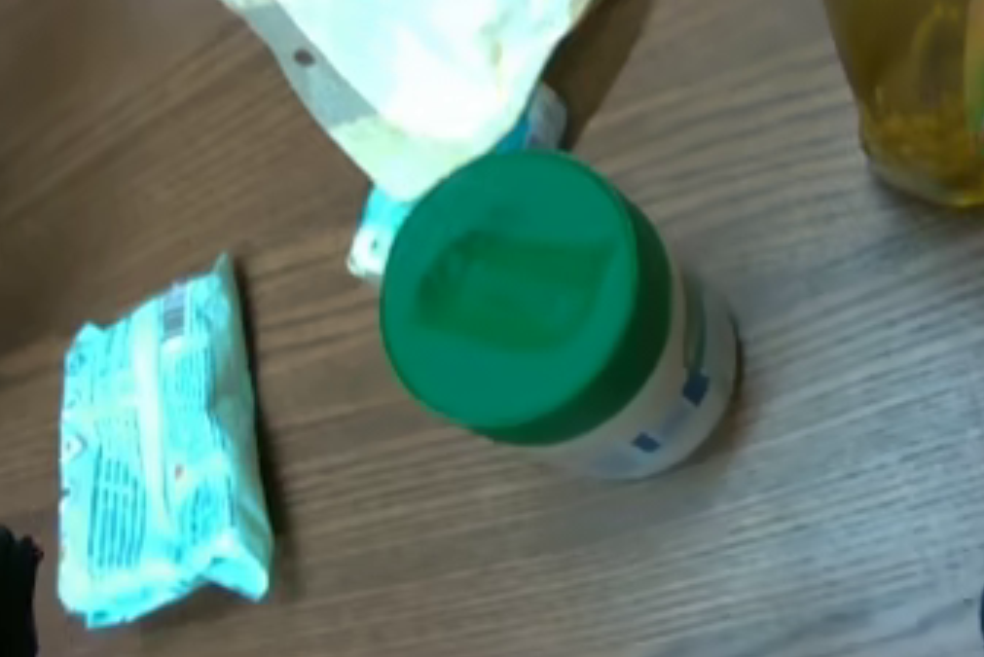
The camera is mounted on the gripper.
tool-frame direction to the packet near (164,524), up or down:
Down.
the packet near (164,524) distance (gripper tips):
252 mm.
